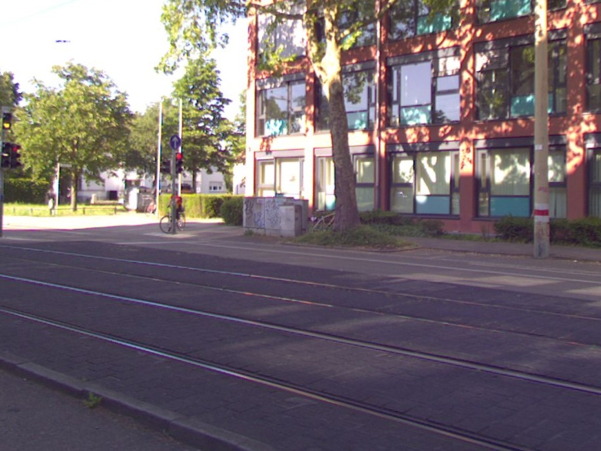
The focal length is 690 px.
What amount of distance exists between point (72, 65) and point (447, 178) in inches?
1042

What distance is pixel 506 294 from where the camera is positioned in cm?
986

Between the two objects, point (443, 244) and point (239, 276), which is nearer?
point (239, 276)

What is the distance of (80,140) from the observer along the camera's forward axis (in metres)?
39.2

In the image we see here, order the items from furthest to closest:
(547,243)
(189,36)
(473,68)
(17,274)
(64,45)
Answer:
(189,36), (473,68), (64,45), (547,243), (17,274)

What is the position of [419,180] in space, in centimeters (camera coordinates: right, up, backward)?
(437, 162, -2525)

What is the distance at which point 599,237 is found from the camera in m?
19.0

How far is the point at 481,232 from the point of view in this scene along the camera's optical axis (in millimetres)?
22951

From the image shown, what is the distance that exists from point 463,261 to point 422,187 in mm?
8146

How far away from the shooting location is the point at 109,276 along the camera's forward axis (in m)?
12.0

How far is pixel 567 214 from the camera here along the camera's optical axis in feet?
68.3

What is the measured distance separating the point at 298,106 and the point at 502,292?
25.8 metres

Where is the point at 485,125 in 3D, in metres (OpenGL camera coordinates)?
(6.16, 3.26, -22.72)

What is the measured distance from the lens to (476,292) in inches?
398

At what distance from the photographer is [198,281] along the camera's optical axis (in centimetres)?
1130

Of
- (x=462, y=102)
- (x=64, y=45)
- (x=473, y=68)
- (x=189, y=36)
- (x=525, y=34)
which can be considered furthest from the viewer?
(x=462, y=102)

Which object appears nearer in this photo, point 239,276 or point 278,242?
point 239,276

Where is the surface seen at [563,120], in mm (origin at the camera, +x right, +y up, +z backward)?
(8021, 3127, -20828)

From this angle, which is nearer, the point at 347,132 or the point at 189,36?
the point at 347,132

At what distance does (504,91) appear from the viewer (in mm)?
22397

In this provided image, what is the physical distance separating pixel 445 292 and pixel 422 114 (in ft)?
51.2

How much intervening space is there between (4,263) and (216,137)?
32.7 metres

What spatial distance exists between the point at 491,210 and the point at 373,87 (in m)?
6.69
